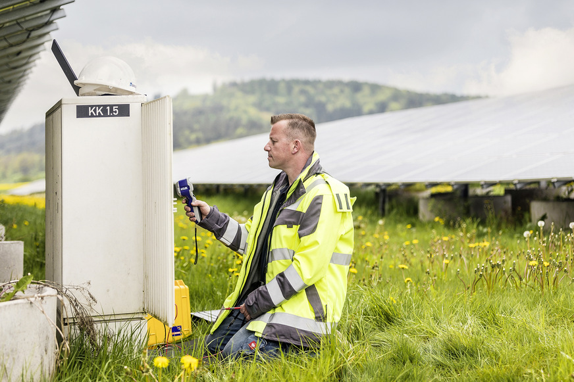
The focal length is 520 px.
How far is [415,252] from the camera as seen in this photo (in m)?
6.07

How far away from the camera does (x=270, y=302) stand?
2.90 meters

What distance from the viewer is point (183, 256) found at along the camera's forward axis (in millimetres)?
5566

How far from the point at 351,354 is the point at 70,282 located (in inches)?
63.2

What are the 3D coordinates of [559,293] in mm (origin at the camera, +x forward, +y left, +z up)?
(3855, -2025, -764)

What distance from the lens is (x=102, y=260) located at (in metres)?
2.91

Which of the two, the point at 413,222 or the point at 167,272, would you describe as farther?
the point at 413,222

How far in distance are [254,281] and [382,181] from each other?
6291mm

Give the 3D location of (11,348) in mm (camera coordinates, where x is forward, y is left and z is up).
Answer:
(2117, 1126, -645)

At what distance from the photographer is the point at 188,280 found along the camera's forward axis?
188 inches

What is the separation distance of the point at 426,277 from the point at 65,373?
10.8ft

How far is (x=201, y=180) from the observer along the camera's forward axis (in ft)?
48.8

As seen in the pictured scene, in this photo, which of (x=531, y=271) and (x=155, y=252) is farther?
(x=531, y=271)

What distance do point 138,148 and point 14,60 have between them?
4.75 meters

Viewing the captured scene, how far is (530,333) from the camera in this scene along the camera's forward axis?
3.04 m

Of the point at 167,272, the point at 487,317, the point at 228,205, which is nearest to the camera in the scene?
the point at 167,272

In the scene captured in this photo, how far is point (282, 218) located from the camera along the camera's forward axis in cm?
312

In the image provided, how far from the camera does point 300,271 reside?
2873mm

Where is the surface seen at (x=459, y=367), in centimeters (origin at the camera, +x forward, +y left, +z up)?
(285, -95, -97)

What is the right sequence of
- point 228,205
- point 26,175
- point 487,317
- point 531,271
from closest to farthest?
point 487,317, point 531,271, point 228,205, point 26,175

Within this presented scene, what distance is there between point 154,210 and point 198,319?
1436mm

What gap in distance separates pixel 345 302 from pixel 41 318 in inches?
86.8
